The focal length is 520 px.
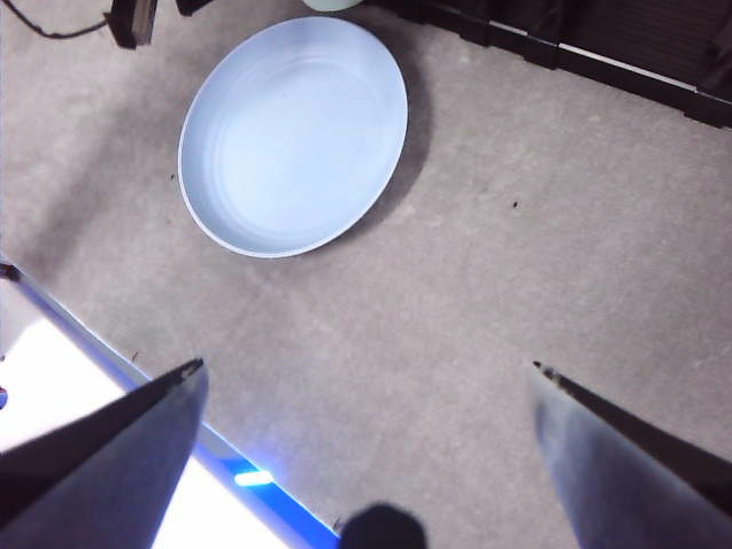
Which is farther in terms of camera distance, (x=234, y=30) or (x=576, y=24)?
(x=234, y=30)

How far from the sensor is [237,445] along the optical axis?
39.4 cm

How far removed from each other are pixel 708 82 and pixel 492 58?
0.469ft

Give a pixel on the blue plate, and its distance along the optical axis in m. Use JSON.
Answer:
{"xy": [295, 136], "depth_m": 0.428}

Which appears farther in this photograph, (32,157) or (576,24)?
(32,157)

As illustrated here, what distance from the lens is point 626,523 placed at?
0.09m

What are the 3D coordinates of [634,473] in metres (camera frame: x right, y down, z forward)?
(0.047, 0.035, 0.090)

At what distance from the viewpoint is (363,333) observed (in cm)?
37.6

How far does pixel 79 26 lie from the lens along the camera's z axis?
0.55 m

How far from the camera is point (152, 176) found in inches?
18.80

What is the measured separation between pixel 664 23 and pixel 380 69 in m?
0.19

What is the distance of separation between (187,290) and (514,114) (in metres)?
0.29

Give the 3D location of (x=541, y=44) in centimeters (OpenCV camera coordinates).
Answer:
(11.9, -15.6, 34.9)

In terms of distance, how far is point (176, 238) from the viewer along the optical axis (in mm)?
454

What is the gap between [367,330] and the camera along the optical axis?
1.231ft

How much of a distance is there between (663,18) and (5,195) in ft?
2.00

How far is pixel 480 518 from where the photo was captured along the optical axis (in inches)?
12.75

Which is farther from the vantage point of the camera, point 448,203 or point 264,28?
point 264,28
